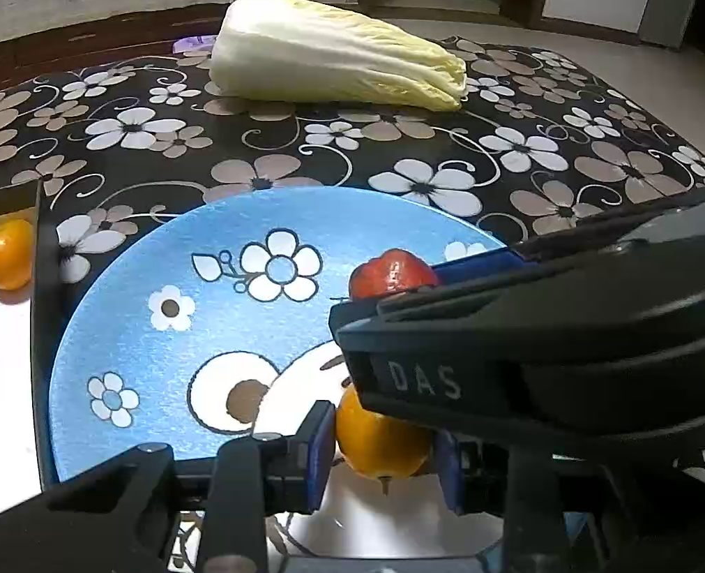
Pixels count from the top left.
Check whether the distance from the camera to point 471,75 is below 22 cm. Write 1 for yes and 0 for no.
0

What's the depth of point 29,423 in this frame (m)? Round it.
It's 0.18 m away.

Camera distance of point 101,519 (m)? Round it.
Depth: 0.07 m.

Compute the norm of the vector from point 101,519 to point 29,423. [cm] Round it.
Close to 15 cm.

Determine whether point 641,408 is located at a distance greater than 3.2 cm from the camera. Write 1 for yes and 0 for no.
1

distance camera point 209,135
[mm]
Looks like 358 mm.

